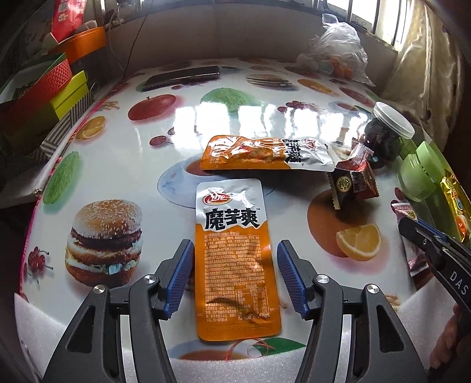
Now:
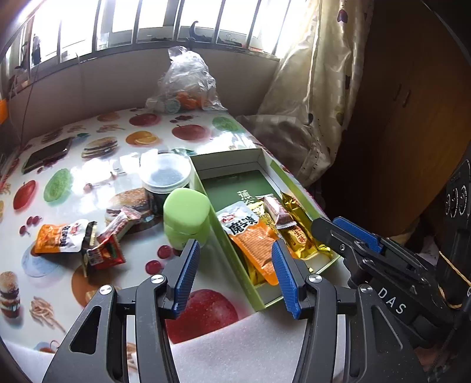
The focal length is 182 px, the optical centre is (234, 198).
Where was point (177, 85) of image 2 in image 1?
[331, 50]
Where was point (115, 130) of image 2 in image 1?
[275, 72]
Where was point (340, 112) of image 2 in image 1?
[449, 115]
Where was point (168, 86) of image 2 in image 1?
[323, 48]
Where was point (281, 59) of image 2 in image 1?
[400, 52]
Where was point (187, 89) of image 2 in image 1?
[344, 56]
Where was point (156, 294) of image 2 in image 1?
on the gripper
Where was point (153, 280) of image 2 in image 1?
on the gripper
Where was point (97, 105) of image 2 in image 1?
[233, 49]
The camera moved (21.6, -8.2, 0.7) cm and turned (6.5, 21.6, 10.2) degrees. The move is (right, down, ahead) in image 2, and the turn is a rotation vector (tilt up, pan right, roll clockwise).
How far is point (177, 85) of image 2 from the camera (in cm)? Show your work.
Same point in image 1: (331, 50)
Lens distortion: too large to triangulate
Depth ≈ 41.3 cm
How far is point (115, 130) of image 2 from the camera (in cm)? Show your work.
Same point in image 1: (275, 72)
Lens distortion: too large to triangulate
Depth ≈ 37.1 cm
